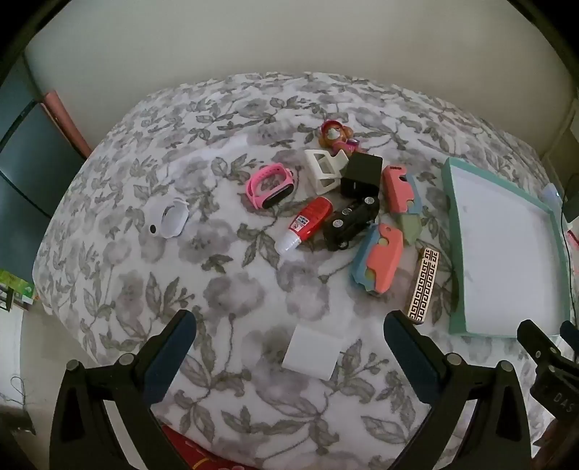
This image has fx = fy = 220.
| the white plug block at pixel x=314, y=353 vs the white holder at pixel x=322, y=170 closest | The white plug block. |
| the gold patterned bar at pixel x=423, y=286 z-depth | 19 cm. |
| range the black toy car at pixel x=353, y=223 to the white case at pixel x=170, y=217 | 22 cm. |
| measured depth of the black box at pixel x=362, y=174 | 22 cm. |
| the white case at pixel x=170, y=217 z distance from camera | 26 cm. |
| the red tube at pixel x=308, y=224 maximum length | 7 cm. |
